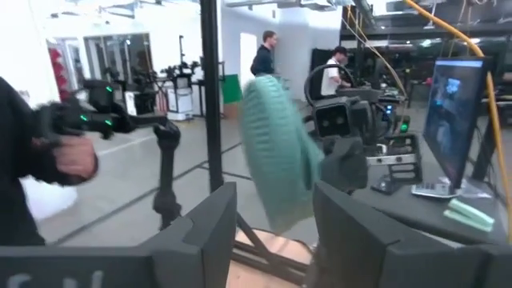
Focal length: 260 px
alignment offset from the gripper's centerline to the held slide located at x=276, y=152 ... Right 0.009 metres, down 0.033 metres.
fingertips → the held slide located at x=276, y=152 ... 0.128 metres.
